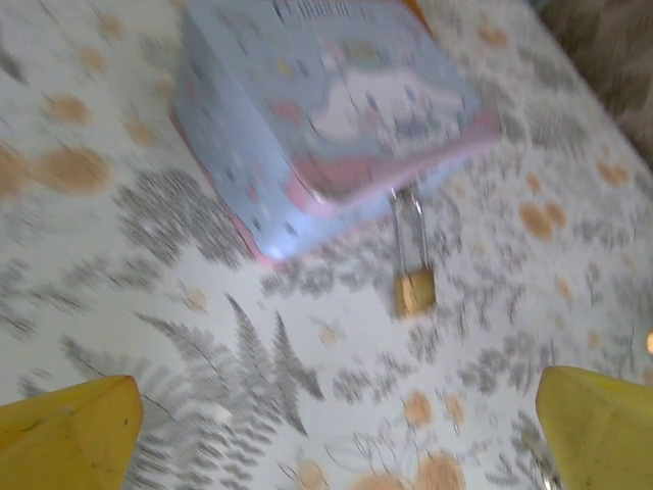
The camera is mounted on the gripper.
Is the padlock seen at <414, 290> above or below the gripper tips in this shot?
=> above
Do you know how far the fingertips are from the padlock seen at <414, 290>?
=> 15.5 centimetres
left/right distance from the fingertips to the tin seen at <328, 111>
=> left: 0.3 centimetres
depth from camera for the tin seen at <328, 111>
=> 19.3 centimetres
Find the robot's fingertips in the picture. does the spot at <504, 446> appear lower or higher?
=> lower
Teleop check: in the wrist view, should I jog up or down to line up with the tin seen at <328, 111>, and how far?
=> up: 4.6 centimetres
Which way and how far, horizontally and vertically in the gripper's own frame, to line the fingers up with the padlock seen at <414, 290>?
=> right: 4.9 centimetres, then down: 5.7 centimetres
